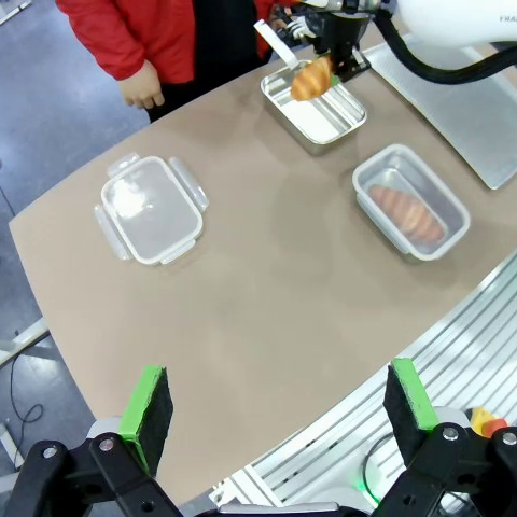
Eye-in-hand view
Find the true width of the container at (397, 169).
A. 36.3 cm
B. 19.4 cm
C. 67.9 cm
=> B.
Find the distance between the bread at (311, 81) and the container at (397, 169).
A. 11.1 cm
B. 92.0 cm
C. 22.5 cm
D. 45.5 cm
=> C.
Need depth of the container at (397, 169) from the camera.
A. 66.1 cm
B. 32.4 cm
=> A.
